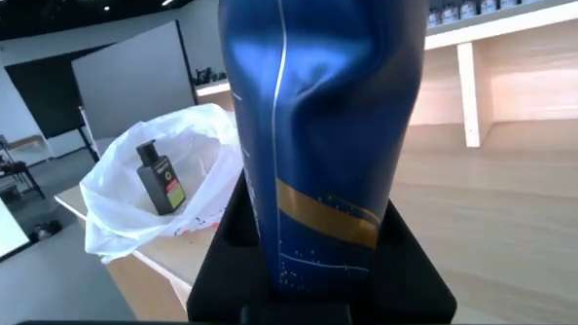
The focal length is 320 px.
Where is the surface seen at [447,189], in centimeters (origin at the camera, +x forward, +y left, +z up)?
(43.1, -21.1, -3.6)

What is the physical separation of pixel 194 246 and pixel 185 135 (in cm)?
25.1

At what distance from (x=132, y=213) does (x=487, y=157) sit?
56.0 centimetres

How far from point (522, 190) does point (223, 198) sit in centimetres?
38.6

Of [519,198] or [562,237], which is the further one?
[519,198]

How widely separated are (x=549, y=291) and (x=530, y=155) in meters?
0.245

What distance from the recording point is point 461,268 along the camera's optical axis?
30.0cm

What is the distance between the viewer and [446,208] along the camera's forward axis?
39.2 cm

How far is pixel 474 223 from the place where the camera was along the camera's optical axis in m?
0.353

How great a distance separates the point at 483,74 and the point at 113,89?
105.8 centimetres

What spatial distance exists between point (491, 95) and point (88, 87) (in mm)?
1204

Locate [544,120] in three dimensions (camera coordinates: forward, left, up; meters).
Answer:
(0.467, -0.367, 0.061)

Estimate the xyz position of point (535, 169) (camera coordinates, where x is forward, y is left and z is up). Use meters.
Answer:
(0.412, -0.313, -0.009)

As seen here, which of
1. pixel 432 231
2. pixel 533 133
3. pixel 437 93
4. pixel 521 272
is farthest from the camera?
pixel 437 93

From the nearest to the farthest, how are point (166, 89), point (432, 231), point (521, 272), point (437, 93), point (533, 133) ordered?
point (521, 272) < point (432, 231) < point (533, 133) < point (437, 93) < point (166, 89)

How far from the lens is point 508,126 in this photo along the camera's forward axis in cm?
49.6

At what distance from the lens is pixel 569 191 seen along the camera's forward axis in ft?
1.177

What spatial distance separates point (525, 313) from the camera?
245 mm

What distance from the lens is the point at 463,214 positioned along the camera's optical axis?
373mm

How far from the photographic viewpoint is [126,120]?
3.522 ft

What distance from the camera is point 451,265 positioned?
0.307m

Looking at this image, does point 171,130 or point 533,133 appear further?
point 171,130

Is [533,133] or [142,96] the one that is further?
[142,96]
